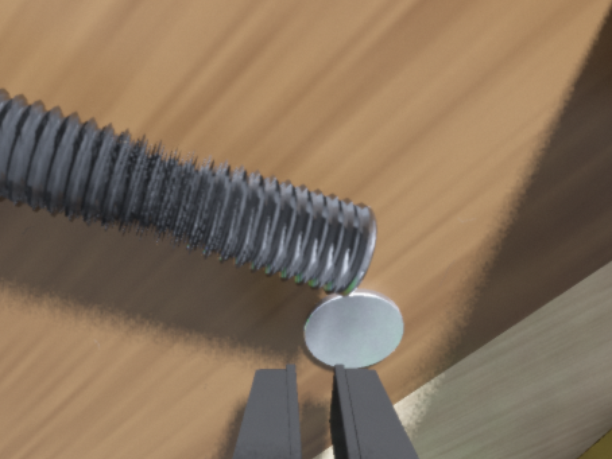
Query: Looking at this photo, what's the depth of the bolt at (66, 160)? Tell me briefly.
Result: About 7.1 cm from the camera.
Query: Please compute the straight-line distance between the bolt at (66, 160) and the coin at (353, 329). Answer in a sentence.
Result: I'd say 6.8 cm.
Query: How far is the spot at pixel (463, 264) located from the spot at pixel (545, 417)? Answer in a sentence.
Result: My estimate is 5.6 cm.
Query: the spot at pixel (121, 202) or the spot at pixel (78, 392) nearer to camera
Answer in a sentence.
Result: That's the spot at pixel (121, 202).
Query: Please tell me the depth of the coin at (353, 329) as seen from the camera. Tell me briefly.
Result: Around 11.5 cm.
